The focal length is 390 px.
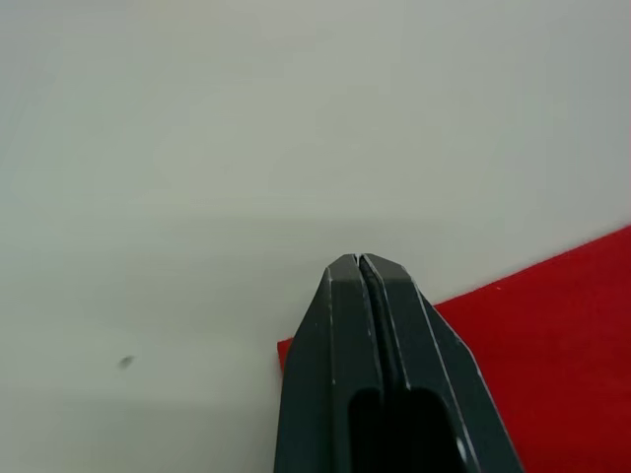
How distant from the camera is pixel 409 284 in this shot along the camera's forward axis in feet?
0.237

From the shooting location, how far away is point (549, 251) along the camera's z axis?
10.3cm

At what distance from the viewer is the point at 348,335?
0.062 meters

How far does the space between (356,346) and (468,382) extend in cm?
1.8

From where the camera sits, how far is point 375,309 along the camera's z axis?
0.228ft

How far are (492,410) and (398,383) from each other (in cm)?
1.4

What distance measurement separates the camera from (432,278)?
103 millimetres

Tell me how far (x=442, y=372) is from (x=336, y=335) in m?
0.017

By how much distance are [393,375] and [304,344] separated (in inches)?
0.61

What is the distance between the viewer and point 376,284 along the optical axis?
2.91 inches

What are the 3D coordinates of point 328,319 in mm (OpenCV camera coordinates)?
(2, 14, 65)

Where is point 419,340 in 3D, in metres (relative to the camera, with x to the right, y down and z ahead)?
(0.017, 0.017, 0.062)

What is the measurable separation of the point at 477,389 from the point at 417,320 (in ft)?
0.044

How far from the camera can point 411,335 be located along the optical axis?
6.2cm

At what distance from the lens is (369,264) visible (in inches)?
3.31

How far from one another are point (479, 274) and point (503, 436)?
0.054m

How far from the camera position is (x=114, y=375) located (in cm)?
9.8

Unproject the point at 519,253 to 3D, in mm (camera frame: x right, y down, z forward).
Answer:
(55, 5, 104)
